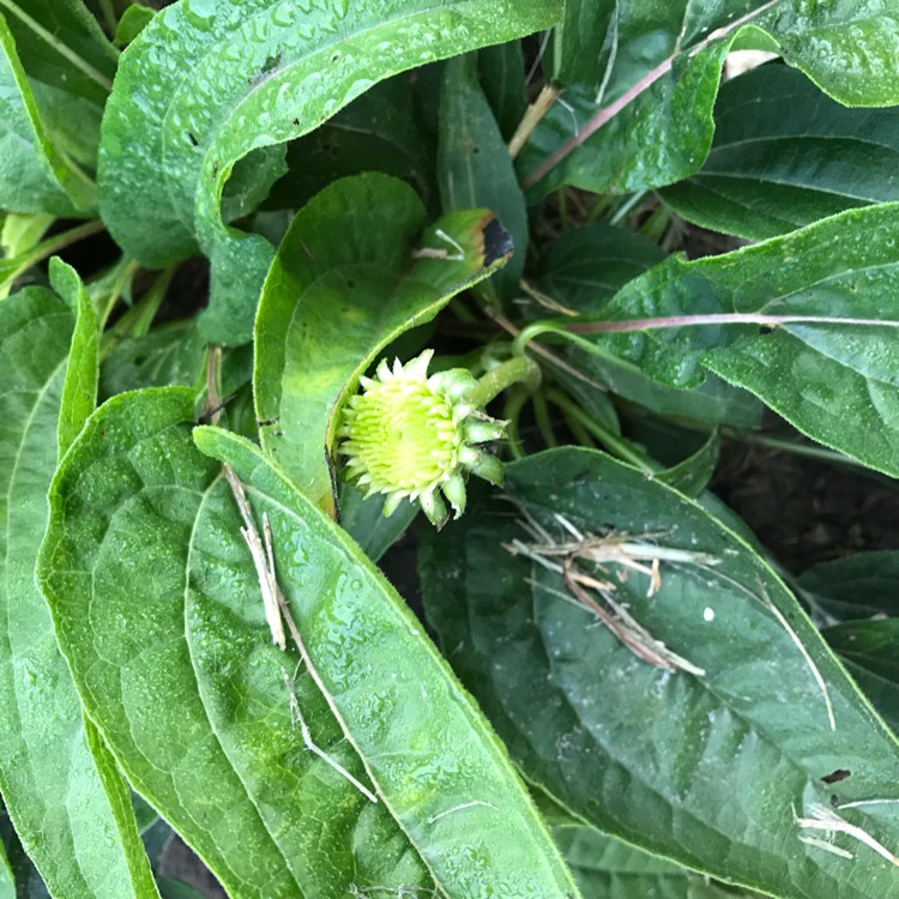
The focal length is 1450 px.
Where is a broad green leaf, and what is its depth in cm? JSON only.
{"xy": [353, 306], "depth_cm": 26.3}
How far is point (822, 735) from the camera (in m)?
0.26
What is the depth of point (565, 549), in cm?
28.7
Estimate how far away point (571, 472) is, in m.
0.28
